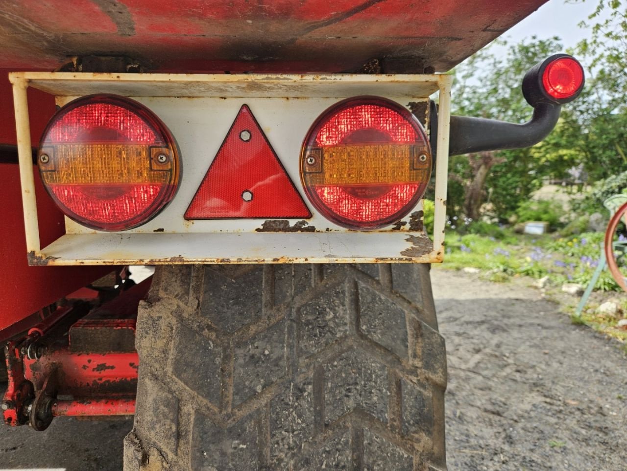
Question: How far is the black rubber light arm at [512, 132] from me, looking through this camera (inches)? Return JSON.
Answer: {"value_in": 24.3}

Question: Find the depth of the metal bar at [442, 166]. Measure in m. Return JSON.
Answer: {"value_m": 0.476}

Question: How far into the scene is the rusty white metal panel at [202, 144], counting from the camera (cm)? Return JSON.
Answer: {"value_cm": 51.7}

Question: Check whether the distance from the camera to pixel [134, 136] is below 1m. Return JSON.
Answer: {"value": true}

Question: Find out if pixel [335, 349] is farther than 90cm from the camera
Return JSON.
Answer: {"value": false}

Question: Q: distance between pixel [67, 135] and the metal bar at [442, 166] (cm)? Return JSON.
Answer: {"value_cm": 36.0}

